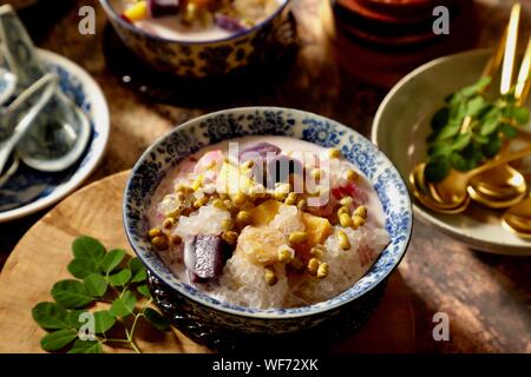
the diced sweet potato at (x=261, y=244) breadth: 0.024 meters
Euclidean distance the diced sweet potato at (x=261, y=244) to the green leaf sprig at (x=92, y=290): 0.111 meters
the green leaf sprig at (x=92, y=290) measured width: 0.067 meters
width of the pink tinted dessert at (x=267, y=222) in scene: 0.120 meters
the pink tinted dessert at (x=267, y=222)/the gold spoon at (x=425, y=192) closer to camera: The pink tinted dessert
